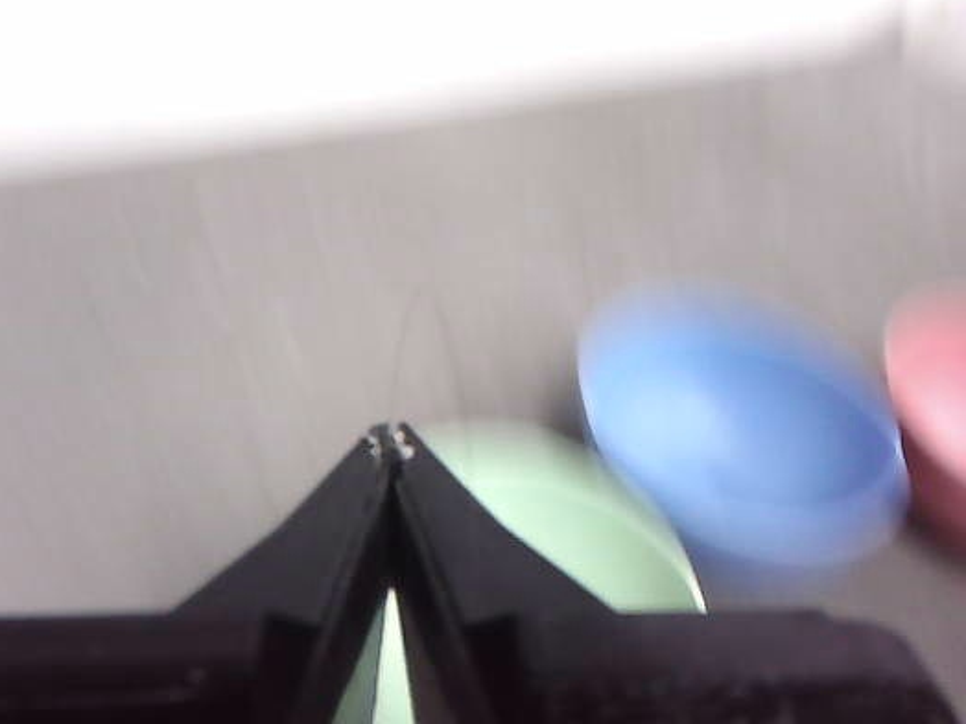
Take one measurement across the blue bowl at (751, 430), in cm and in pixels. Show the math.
Actual span ≈ 21.7 cm
Edge pixels: (631, 298), (858, 556)
Apparent span = √((858 - 631)² + (556 - 298)²) = 344 px
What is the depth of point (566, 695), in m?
0.05
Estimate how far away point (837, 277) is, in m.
0.62
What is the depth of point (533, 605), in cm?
7.9
